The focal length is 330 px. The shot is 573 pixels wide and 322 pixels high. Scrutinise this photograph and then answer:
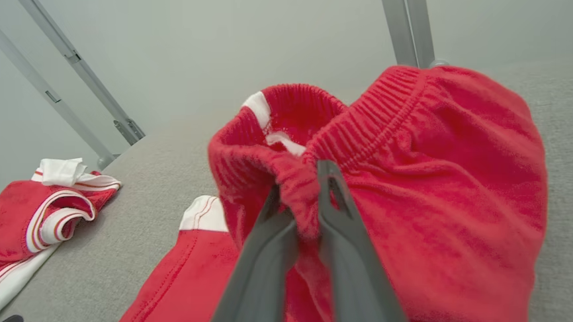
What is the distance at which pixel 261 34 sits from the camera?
72.2 cm

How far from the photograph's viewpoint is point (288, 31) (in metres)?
0.689

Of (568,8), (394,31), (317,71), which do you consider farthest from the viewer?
(317,71)

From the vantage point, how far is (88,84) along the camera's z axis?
110.3 centimetres

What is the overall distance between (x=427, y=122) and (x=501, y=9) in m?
0.531

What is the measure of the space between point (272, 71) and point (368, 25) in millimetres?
260

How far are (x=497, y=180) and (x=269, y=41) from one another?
0.672 m

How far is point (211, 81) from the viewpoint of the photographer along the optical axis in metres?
0.889

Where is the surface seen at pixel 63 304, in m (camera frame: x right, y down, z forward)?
(-0.196, 0.126, 0.293)

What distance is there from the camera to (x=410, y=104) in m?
0.124

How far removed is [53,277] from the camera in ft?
1.102

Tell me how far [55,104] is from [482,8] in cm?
96.3

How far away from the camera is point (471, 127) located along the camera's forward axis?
12.3 centimetres

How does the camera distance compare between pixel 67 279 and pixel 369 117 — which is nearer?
pixel 369 117

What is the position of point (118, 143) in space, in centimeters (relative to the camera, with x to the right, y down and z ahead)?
(-61.5, -6.6, 121.0)

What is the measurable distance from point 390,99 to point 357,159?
28 mm

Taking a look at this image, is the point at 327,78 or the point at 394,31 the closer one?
the point at 394,31

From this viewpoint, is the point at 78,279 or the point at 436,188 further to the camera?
the point at 78,279

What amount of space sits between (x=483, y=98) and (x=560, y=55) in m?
0.554

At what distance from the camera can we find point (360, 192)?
12.1cm

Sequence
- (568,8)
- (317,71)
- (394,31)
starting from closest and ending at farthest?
1. (568,8)
2. (394,31)
3. (317,71)

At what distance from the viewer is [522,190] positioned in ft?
0.419

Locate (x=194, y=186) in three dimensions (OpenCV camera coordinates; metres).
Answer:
(-0.094, 0.027, 0.343)
